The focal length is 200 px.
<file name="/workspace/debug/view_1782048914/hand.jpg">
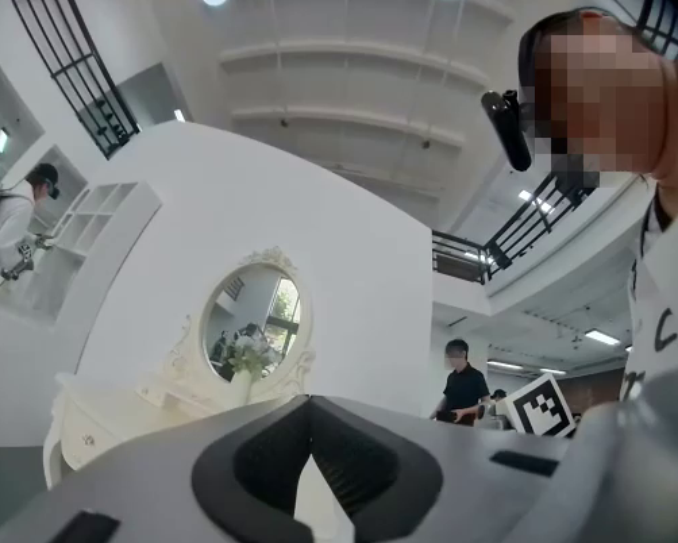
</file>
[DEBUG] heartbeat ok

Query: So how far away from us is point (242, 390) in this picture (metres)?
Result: 0.63 metres
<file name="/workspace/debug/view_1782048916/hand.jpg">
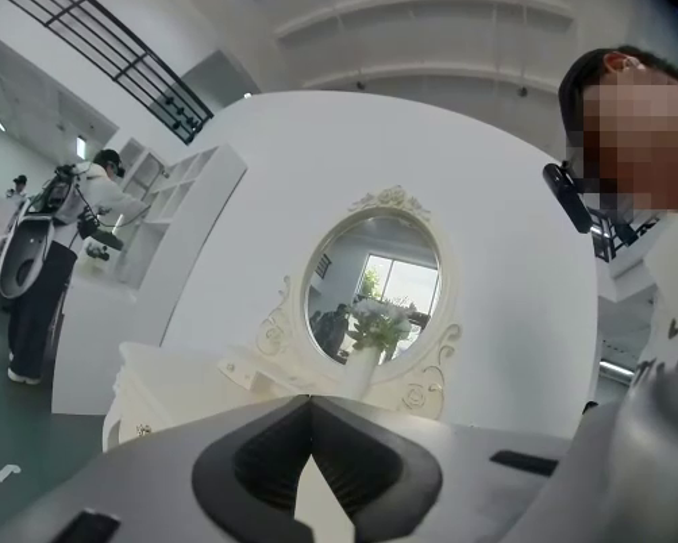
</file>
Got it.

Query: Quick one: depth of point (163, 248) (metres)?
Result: 0.94 metres
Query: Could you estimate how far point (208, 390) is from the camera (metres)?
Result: 0.43 metres
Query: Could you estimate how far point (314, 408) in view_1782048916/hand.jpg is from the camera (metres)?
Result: 0.09 metres
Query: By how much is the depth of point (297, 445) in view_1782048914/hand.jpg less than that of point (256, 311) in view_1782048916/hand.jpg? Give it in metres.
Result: 0.74 metres
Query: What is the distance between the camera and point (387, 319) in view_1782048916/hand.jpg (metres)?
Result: 0.49 metres
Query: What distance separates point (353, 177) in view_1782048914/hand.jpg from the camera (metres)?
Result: 5.69 metres
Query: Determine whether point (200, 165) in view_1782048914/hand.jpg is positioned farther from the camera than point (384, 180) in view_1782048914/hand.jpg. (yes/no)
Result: no
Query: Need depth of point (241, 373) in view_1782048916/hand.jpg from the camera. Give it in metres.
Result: 0.56 metres
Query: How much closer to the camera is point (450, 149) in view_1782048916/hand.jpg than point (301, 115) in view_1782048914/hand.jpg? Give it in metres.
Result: 3.51 metres
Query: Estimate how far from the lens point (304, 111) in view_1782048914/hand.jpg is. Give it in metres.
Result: 4.34 metres
